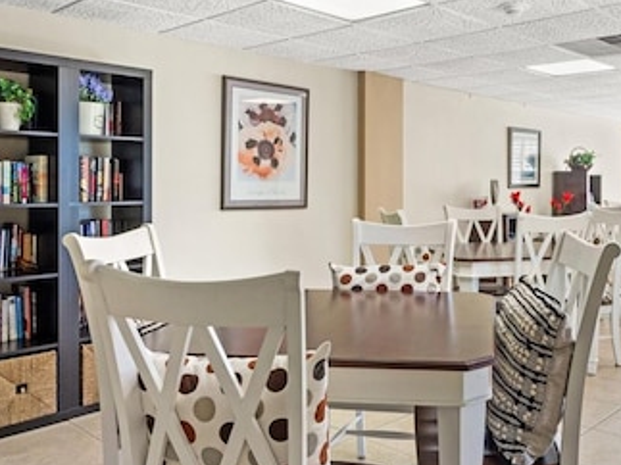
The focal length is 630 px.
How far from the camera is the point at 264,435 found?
1.30 m

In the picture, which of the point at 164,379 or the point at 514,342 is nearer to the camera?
the point at 164,379

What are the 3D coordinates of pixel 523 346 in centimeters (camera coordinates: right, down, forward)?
(56, 30, 162)

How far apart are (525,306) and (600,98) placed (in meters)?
5.95

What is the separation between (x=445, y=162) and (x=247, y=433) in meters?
5.47

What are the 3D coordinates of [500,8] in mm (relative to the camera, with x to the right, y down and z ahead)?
(1084, -1282, 3404)

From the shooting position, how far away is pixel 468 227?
5743 millimetres

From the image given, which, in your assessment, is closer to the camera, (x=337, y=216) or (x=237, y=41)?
(x=237, y=41)

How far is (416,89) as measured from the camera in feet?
19.8

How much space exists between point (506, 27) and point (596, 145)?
18.5 ft

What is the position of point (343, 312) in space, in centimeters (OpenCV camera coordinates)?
(12, 27, 216)

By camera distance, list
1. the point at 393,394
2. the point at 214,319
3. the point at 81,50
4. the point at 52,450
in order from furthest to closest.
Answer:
the point at 81,50 > the point at 52,450 > the point at 393,394 > the point at 214,319

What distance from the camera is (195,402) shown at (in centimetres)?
136

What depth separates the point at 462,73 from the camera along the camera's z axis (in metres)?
5.41

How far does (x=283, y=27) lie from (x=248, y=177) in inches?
49.2

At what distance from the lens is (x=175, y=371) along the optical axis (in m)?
1.34

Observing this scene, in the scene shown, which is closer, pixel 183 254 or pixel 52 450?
pixel 52 450

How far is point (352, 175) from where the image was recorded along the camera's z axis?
557 centimetres

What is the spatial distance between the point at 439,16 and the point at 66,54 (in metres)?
2.22

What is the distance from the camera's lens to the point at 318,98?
5.28m

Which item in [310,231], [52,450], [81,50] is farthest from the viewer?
[310,231]

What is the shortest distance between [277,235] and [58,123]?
1.92m

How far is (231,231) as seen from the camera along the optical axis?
4825 millimetres
